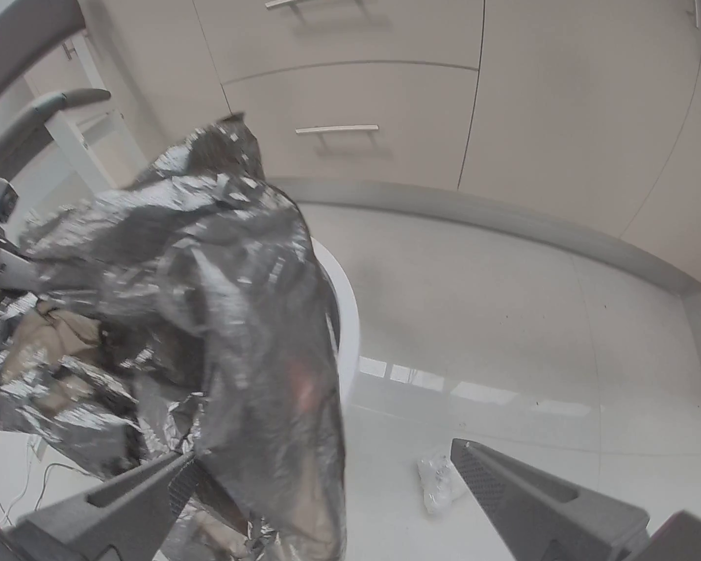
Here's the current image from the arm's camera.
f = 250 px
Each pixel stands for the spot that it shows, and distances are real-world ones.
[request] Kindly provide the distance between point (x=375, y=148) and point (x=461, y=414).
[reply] 471 mm
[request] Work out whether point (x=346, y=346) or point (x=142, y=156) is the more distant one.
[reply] point (x=142, y=156)
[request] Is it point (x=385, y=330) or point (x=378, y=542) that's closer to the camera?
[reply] point (x=378, y=542)
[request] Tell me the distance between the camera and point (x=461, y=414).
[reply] 331 mm
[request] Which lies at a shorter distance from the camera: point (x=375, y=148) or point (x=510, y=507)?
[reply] point (x=510, y=507)
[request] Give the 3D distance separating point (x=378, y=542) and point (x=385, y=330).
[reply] 321 mm
